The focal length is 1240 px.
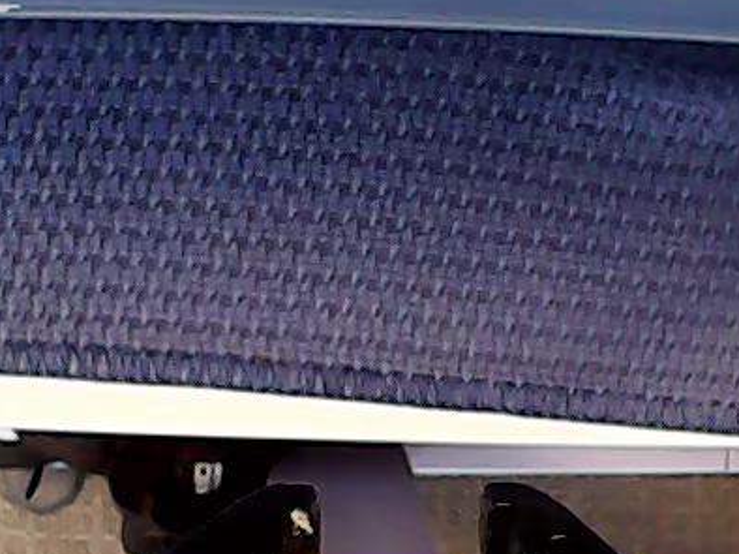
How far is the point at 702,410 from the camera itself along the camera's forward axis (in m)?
0.322

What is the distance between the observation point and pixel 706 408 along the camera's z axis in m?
0.322

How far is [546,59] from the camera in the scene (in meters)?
0.315

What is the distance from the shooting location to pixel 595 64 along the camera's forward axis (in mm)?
314
